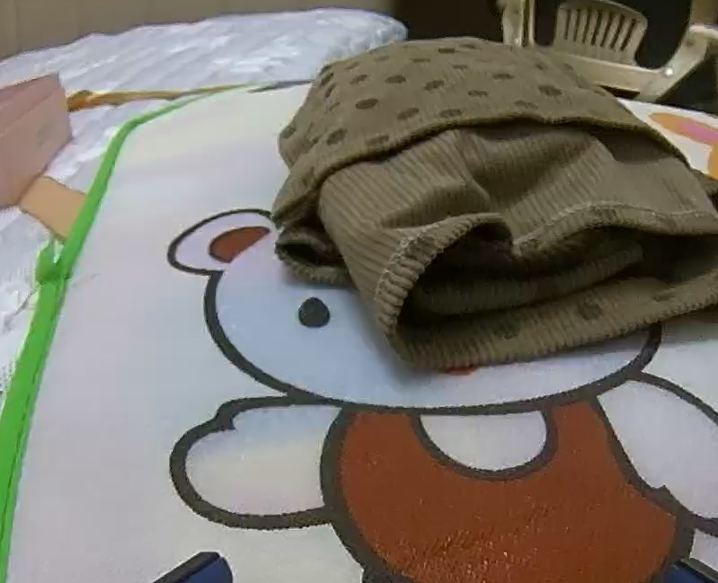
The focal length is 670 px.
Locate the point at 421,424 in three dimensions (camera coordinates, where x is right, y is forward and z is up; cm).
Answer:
(1.8, 18.8, -3.8)

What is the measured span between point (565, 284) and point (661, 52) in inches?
44.81

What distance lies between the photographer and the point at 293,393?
0.667 ft

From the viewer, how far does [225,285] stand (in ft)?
0.87

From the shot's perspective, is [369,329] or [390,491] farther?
[369,329]

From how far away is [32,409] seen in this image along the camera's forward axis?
195 millimetres

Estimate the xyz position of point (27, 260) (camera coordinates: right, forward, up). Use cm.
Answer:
(-17.2, 31.9, 2.1)

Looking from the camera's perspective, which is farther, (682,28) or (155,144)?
(682,28)

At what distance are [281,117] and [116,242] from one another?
0.656 feet

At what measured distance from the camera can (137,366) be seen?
217mm

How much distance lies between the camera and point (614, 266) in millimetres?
234

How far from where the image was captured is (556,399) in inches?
7.61

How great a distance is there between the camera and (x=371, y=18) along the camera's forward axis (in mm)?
1198

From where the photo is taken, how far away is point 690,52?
3.440ft

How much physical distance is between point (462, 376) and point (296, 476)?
6.4 cm

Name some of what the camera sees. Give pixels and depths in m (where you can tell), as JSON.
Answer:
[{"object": "cartoon play mat", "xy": [518, 509], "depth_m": 0.158}, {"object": "brown dotted garment", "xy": [509, 204]}]

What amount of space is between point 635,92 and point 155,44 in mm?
860

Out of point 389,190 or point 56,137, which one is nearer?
point 389,190
